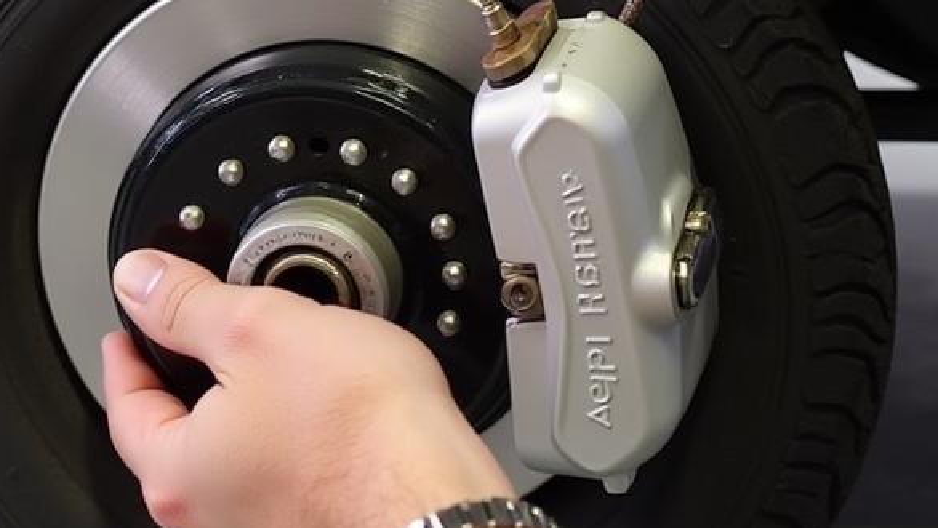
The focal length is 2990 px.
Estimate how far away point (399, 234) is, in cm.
123.1
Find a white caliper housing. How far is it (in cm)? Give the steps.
Position in the image: (594, 250)
Endpoints: (578, 21), (612, 490)
Apparent size = √((612 - 578)² + (490 - 21)²) = 470 px
Physical size ≈ 17.7 cm
Distance from the camera = focal length × physical size / apparent size = 2990 × 17.7 / 470 = 112.6 cm
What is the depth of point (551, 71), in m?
1.11
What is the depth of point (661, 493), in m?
1.26
